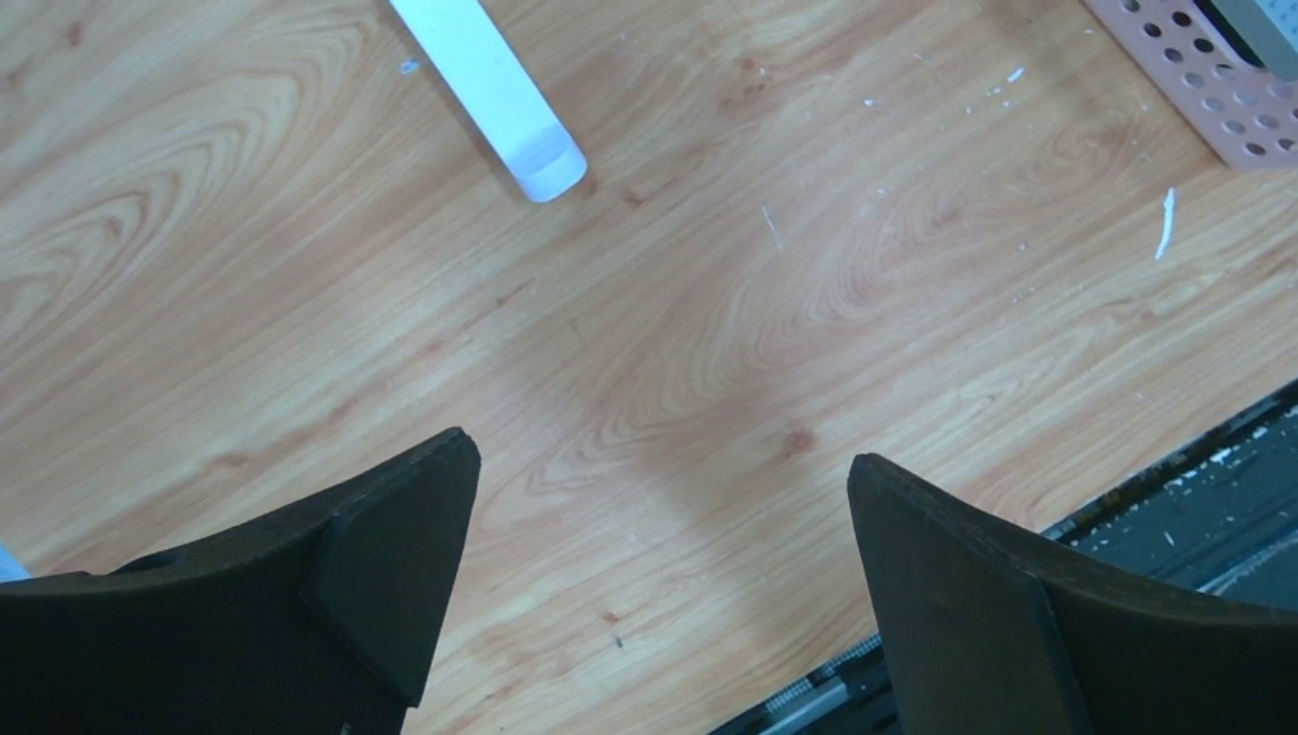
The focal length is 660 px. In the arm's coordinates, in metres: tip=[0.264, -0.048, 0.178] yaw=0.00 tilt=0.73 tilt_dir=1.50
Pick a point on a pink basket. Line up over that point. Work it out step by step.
Pink basket: at (1237, 103)
Spot straight below the gripper: (642, 362)
Error right in the picture ≈ 0.251 m
Error up in the picture ≈ 0.118 m
Picture right, in the arm's axes = (cos(yaw), sin(yaw)) = (cos(0.00), sin(0.00)) = (1.000, 0.000)
Picture up, in the arm's axes = (-sin(yaw), cos(yaw)) = (0.000, 1.000)
Move = error right × picture right + error up × picture up = 0.251 × (1.000, 0.000) + 0.118 × (0.000, 1.000) = (0.251, 0.118) m
Goal = tip + move = (0.264, -0.048) + (0.251, 0.118) = (0.515, 0.070) m
Length of the move = √(0.251² + 0.118²) = 0.277 m
Already lined up (within 0.02 m)? 0.277 ≥ 0.02, so no
